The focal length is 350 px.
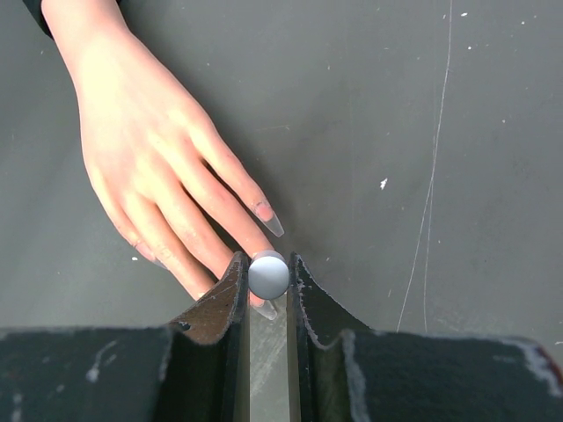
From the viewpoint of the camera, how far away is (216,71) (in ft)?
0.738

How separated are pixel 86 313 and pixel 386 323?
18.8 centimetres

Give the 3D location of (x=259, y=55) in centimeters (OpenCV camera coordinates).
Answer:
(-1.4, -10.1, 22.0)

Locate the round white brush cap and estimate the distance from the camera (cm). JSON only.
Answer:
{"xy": [268, 276], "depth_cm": 12.2}

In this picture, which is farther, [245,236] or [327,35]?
[327,35]

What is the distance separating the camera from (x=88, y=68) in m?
0.197

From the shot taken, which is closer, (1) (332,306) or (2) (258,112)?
(1) (332,306)

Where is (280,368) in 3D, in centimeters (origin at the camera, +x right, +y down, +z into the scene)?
(-0.1, 8.6, 19.1)

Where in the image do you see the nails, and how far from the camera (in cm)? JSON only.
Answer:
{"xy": [271, 221], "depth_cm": 18.0}

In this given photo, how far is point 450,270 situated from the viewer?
0.178 m

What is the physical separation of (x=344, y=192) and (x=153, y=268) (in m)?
0.127

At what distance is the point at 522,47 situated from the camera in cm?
18.4

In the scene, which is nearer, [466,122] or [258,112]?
[466,122]

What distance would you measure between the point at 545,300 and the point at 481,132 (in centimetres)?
9.0

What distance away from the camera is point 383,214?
0.620ft

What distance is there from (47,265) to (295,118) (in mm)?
196

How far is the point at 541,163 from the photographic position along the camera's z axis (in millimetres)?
175

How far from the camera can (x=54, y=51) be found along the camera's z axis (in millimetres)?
260

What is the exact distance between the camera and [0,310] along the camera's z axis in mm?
240
